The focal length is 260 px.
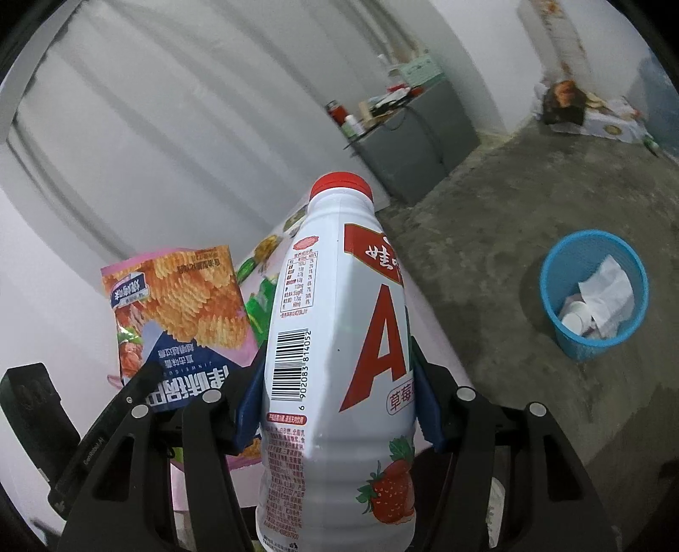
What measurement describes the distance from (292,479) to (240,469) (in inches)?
11.73

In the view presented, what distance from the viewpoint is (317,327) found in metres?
0.085

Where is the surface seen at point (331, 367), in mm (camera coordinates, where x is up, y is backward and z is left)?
(-27, -78, 2)

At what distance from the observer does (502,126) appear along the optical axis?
944 millimetres

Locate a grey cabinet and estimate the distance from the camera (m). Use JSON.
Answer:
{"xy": [416, 140], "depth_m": 0.986}

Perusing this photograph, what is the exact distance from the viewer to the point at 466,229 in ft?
2.884

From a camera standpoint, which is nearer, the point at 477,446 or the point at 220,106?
the point at 477,446

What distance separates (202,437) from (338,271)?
0.232 feet

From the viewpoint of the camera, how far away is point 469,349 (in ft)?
2.100

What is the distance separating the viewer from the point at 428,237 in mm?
997

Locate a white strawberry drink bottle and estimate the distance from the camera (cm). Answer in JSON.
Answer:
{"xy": [335, 361], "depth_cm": 7.9}

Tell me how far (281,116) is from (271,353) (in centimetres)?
116.1

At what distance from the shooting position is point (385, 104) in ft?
3.234

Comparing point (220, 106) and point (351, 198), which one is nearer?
point (351, 198)

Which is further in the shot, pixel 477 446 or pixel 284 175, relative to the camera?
pixel 284 175

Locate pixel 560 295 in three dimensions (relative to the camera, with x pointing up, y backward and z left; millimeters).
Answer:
(-36, -462, -547)

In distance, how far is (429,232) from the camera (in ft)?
3.300

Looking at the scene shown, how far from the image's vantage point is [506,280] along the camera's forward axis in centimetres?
66.4

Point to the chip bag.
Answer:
(178, 306)

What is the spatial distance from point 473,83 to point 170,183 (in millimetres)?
1528

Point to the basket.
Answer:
(594, 292)
